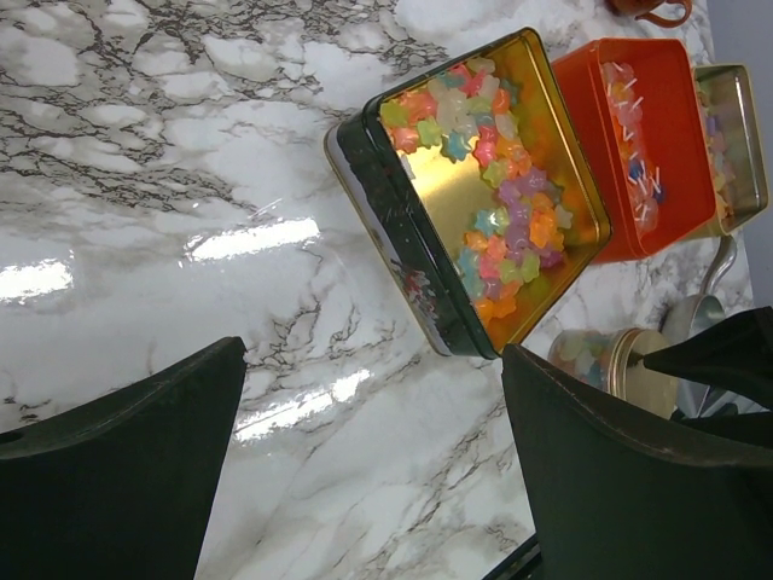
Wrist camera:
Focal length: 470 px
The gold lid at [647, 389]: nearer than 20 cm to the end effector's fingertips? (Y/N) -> N.
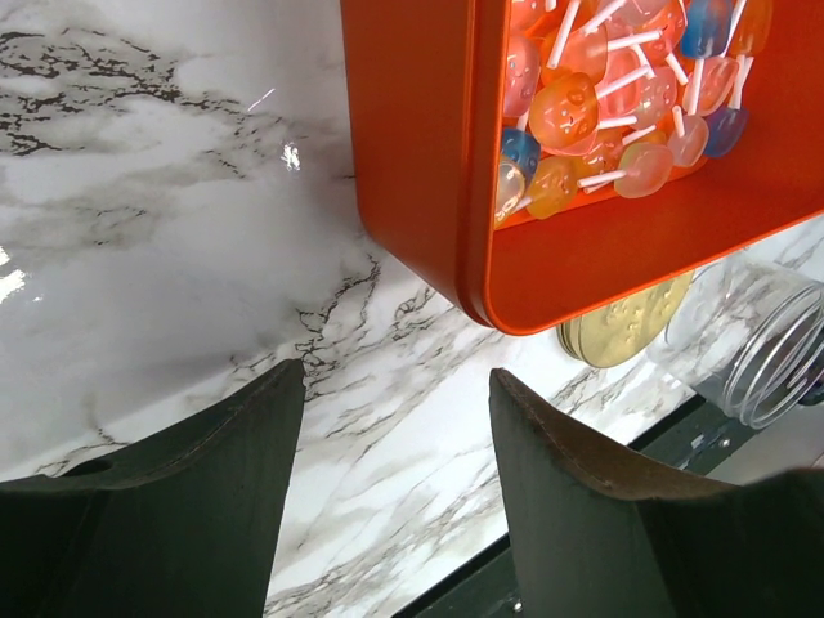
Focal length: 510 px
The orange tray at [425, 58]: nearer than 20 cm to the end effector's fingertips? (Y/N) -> Y.
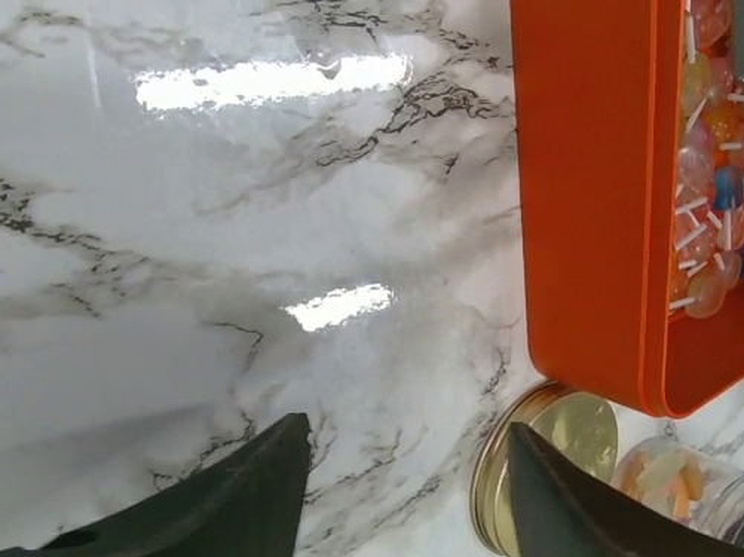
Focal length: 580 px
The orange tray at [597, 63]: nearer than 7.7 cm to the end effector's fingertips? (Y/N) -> N.
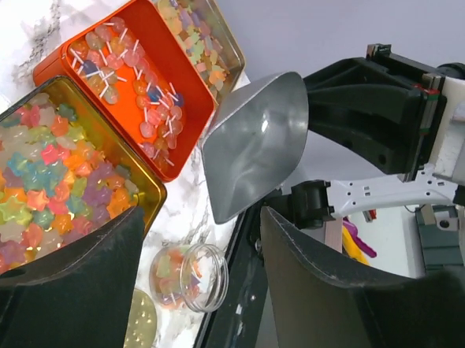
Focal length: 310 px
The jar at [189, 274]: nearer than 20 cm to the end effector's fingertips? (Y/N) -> N.
